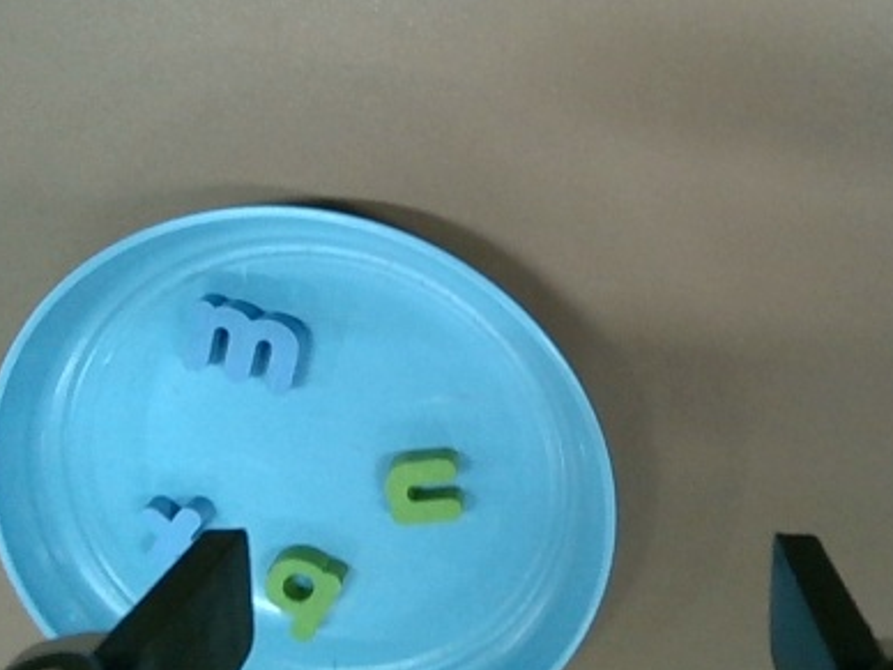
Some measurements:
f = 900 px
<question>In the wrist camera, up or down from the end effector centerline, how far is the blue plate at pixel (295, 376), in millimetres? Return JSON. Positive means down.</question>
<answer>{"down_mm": -10}</answer>
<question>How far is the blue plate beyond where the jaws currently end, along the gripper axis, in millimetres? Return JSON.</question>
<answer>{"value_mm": 122}</answer>
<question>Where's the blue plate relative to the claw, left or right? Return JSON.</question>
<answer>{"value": "left"}</answer>
